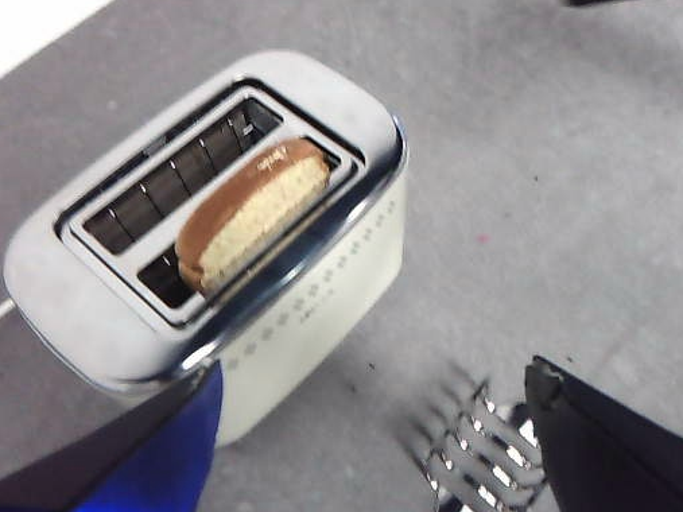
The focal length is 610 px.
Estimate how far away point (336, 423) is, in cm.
49.8
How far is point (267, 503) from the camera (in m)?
0.105
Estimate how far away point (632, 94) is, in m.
0.654
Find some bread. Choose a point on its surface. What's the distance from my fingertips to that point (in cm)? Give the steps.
Where the fingertips would meet: pixel (375, 379), depth ~ 13.3 cm
Bread: pixel (255, 193), depth ~ 33.5 cm
Forward = object depth - fingertip depth = 33.5 - 13.3 = 20.2 cm
Right of the fingertips ~ -6.6 cm
Down from the fingertips ~ -6.1 cm
Distance = sqrt(forward**2 + right**2 + down**2) = sqrt(20.2**2 + (-6.6)**2 + (-6.1)**2) = 22.1 cm
